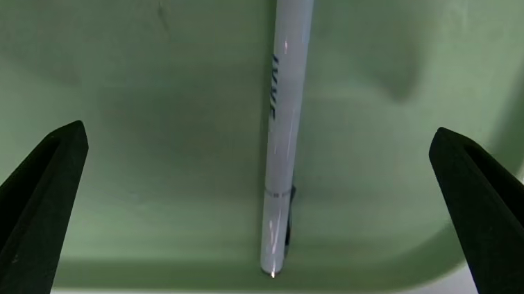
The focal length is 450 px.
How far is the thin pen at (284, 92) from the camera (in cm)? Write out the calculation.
Physical size: about 1.0 cm
Opposite edges: (270, 91), (303, 94)
Size in the image = sqrt((303 - 270)^2 + (94 - 91)^2) = 33 px
Distance = focal length * physical size / size in the image = 450 * 1.0 / 33 = 13.6 cm
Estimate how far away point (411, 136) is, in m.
0.146
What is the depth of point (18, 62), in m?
0.132
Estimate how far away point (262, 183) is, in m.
0.162
